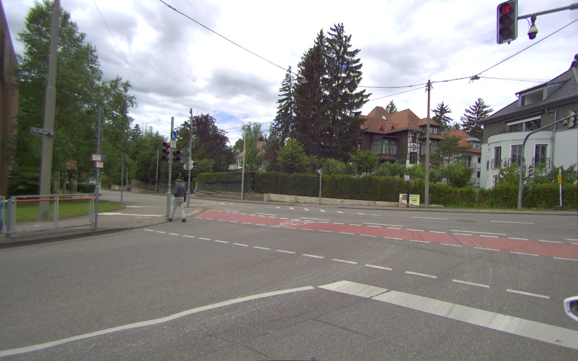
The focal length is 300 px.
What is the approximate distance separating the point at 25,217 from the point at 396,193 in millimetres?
24619

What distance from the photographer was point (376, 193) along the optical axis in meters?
27.1

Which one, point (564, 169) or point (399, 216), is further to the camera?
point (564, 169)

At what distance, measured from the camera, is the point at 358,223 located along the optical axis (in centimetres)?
1094

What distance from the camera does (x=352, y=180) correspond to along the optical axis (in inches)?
1114

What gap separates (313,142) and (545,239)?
33.7 metres

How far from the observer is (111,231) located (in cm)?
910

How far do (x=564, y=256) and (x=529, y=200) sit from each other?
21.1m

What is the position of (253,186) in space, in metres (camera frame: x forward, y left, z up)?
(34.72, 4.41, -0.48)

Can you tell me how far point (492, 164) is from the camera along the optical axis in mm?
33698

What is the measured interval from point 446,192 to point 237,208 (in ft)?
59.0

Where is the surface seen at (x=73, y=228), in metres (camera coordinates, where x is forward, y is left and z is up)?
(8.92, 6.54, -1.32)

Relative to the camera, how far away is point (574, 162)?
90.5 ft

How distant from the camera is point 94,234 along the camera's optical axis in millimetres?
8505

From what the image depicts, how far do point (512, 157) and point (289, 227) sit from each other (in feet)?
105

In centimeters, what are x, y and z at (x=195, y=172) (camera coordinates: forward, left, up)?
(5152, 1663, 175)

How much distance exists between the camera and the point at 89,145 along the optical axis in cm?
1866

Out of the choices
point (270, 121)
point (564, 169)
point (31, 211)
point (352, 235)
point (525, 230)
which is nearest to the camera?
point (352, 235)

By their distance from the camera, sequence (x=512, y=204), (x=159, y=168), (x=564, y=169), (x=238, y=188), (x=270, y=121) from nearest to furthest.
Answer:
(x=512, y=204) → (x=564, y=169) → (x=238, y=188) → (x=159, y=168) → (x=270, y=121)

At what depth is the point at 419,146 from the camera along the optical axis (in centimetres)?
5157

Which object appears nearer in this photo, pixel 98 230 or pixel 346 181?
pixel 98 230

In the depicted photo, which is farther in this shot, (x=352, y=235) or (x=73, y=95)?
(x=73, y=95)

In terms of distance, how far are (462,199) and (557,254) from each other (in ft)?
64.9
